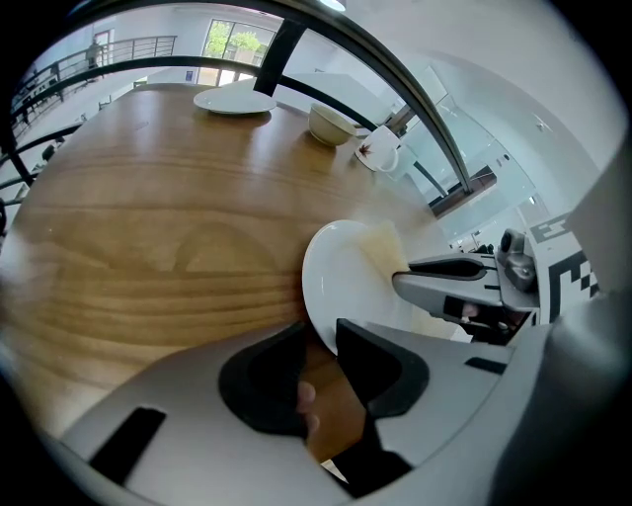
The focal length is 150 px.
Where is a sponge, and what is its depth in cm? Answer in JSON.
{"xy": [381, 247], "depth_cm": 15.9}
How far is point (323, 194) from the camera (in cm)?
19.0
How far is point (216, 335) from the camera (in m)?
0.08
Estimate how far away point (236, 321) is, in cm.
8.8
